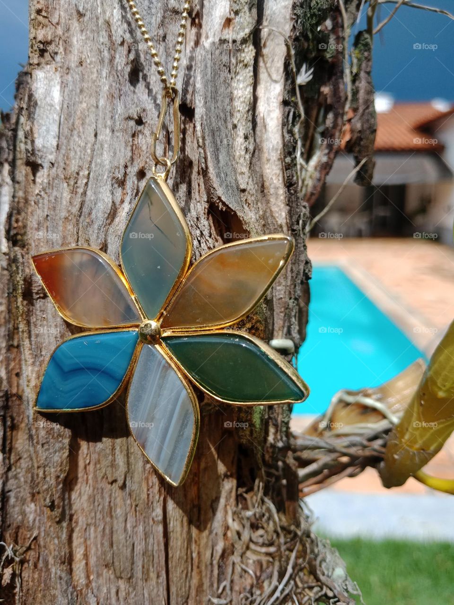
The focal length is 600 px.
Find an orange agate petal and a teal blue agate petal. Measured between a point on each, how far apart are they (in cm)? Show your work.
Orange agate petal: at (227, 283), depth ≈ 13.9 cm
Teal blue agate petal: at (155, 247), depth ≈ 14.6 cm
Offset across the image ≈ 2.0 cm
Depth offset = 14.6 − 13.9 = 0.7 cm
Total distance = √(offset across the image² + depth offset²) = √(2.0² + 0.7²) = 2.1 cm
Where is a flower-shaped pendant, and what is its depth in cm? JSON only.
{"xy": [164, 330], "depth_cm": 14.5}
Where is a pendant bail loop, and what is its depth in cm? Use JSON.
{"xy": [164, 104], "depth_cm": 15.0}
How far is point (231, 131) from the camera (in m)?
0.159
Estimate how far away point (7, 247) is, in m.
0.158
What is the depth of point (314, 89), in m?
0.208
